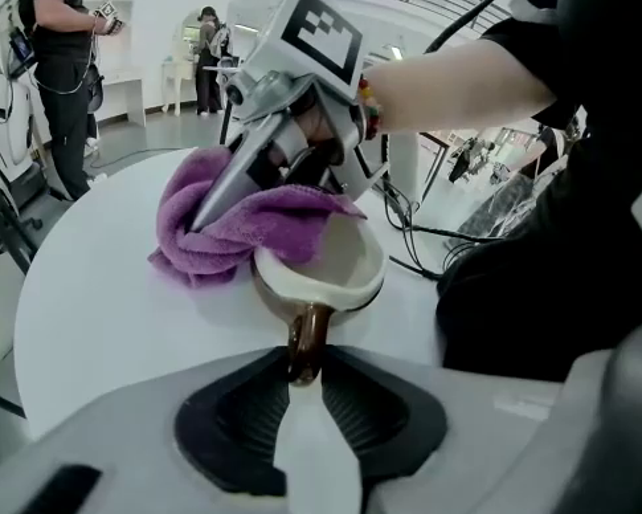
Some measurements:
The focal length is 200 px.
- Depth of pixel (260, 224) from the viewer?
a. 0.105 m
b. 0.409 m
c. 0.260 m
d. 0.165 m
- a
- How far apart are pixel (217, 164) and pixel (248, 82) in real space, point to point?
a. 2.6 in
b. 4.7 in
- a
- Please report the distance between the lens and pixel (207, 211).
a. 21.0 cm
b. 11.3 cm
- b
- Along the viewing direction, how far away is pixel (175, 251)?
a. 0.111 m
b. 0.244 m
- a
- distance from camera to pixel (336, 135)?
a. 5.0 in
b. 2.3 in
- a
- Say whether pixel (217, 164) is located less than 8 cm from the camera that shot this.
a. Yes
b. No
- b
